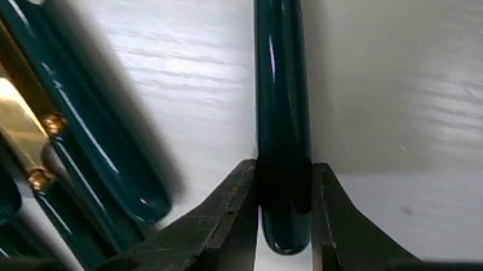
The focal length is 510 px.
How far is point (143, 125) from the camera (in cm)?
14.8
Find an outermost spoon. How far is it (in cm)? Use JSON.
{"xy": [283, 124], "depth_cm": 13.3}
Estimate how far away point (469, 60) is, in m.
0.132
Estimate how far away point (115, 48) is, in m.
0.136
